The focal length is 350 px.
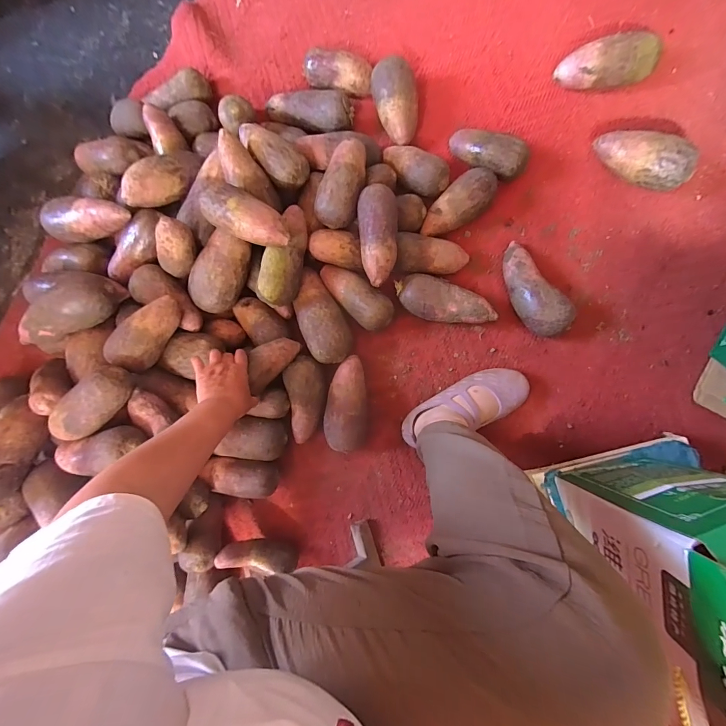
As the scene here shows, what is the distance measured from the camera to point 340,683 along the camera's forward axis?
256 millimetres

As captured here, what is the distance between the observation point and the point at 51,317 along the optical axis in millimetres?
545

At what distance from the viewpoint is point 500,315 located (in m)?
0.66

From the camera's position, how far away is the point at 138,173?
58.2 cm

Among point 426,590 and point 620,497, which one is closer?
point 426,590

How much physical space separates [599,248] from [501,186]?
21.6cm

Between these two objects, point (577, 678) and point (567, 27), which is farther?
point (567, 27)

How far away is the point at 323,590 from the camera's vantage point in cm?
32.7

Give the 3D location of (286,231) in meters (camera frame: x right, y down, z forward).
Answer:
(-0.120, -0.207, 0.549)

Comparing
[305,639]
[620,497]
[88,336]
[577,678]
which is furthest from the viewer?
[88,336]

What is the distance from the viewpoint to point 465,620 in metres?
0.24

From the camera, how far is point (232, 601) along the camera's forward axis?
32.8 centimetres

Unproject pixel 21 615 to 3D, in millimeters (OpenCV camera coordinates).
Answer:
(-147, 109, 150)

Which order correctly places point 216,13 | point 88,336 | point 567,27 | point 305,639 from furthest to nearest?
point 216,13 > point 567,27 > point 88,336 > point 305,639

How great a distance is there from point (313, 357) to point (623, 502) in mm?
478

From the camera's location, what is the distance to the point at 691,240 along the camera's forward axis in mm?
630

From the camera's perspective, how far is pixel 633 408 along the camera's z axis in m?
0.63

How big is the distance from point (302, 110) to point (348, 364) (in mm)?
493

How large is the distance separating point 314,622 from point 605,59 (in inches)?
35.89

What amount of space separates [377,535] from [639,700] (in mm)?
495

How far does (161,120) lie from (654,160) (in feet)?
2.81

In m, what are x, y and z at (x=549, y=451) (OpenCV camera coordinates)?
(0.340, 0.163, 0.639)

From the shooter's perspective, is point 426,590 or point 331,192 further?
point 331,192
